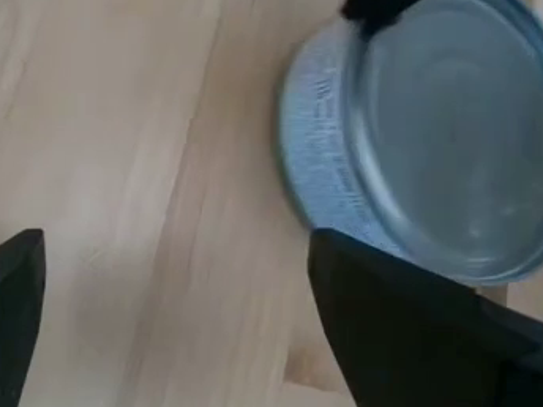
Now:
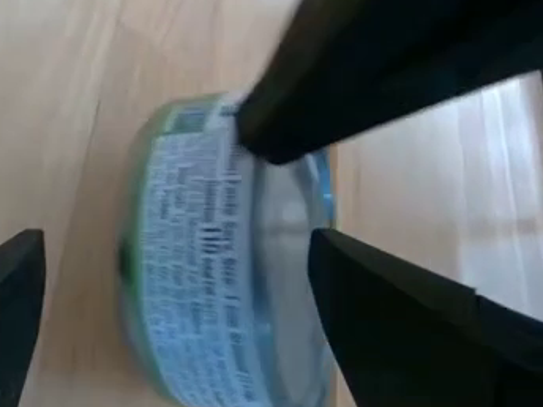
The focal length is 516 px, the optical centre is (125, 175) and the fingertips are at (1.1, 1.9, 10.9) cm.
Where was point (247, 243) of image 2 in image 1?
[343, 142]
